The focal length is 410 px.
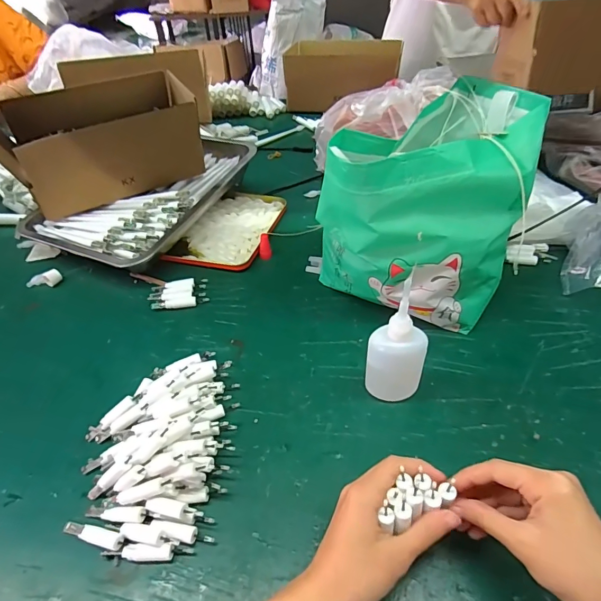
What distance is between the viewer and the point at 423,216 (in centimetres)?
40.3

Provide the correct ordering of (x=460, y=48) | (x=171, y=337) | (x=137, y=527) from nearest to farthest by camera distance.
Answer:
(x=137, y=527)
(x=171, y=337)
(x=460, y=48)

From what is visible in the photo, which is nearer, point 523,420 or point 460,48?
point 523,420

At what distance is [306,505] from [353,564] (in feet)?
0.288

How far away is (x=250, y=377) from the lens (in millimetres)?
479

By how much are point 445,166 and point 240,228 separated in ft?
1.269

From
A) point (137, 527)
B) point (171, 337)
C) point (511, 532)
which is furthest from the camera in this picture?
point (171, 337)

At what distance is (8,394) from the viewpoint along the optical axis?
0.484m

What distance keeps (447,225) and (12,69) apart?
146.9cm

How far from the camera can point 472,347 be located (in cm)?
48.9

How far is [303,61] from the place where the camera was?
100.5cm

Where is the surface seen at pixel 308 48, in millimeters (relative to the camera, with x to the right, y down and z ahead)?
(22, -685, 1119)

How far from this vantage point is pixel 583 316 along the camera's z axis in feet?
1.692

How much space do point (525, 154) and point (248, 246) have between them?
39.4cm

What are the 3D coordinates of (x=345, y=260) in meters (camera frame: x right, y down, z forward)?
(0.055, -0.050, 0.504)

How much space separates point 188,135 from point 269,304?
33.6 cm

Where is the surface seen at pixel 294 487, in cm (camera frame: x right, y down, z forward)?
(-0.5, 17.5, 38.4)

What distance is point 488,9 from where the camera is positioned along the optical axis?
0.714 m

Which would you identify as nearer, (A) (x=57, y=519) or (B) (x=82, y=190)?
(A) (x=57, y=519)

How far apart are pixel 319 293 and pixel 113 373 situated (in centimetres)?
28.1

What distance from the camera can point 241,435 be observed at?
42.5cm

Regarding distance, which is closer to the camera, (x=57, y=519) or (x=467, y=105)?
(x=57, y=519)

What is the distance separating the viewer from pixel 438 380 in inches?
18.02
